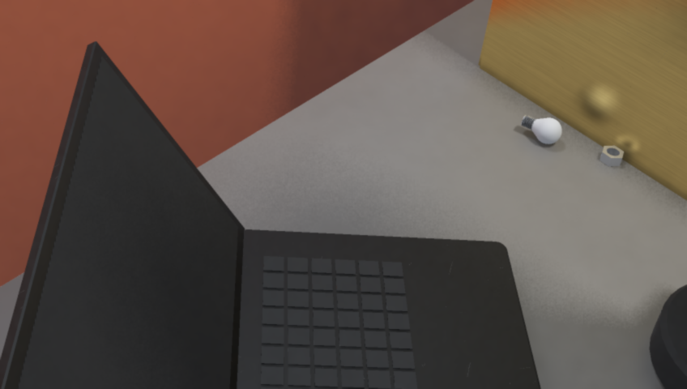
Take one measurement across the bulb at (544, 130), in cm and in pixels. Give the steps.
Real size ≈ 3.3 cm
Opposite edges: (527, 128), (560, 132)
Size in the image = √((560 − 527)² + (132 − 128)²) = 33 px
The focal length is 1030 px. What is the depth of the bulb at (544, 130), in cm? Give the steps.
Depth = focal length × real size ÷ size in the image = 1030 × 3.3 ÷ 33 = 103.0 cm
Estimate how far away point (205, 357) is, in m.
0.686
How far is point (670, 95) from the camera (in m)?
0.923
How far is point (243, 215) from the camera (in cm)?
87.1
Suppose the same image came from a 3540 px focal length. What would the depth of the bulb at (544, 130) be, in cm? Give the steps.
Depth = focal length × real size ÷ size in the image = 3540 × 3.3 ÷ 33 = 354.0 cm
